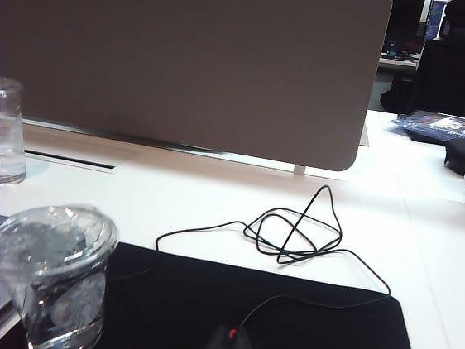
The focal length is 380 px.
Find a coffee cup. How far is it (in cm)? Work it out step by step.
Position in the image: (56, 281)
Endpoints: (5, 284), (106, 284)
Apparent size = 106 - 5 = 101 px
Real size ~ 7.2 cm
Depth = focal length * real size / apparent size = 380 * 7.2 / 101 = 27.1 cm
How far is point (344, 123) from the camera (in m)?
0.69
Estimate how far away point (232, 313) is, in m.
0.38
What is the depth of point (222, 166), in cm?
74.7
